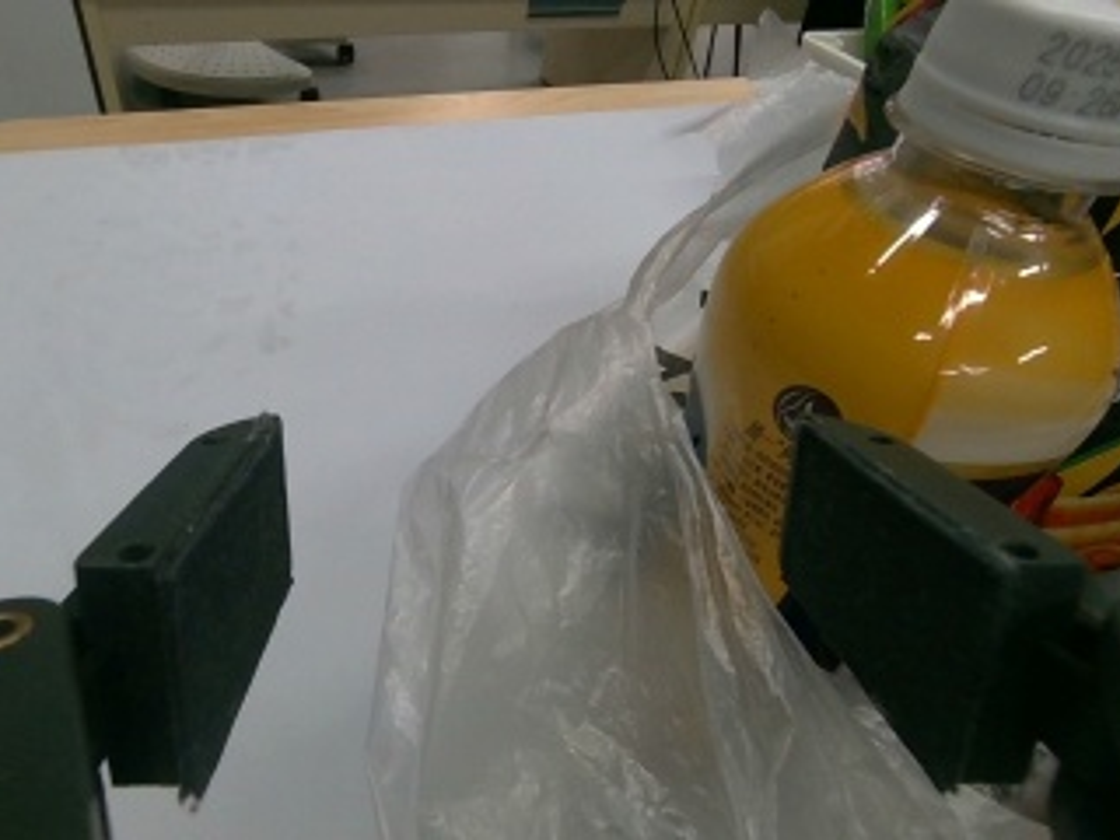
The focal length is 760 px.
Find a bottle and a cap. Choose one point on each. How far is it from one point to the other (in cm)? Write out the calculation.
Bottle: at (915, 306), depth: about 10.5 cm
Cap: at (1055, 85), depth: about 9.1 cm
Gap across the image: about 2.6 cm
Depth gap = 10.5 - 9.1 = 1.4 cm
Total distance = sqrt(gap across the image^2 + depth gap^2) = sqrt(2.6^2 + 1.4^2) = 3.0 cm
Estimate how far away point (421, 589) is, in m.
0.210
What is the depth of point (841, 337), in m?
0.110
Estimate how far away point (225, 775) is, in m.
0.177
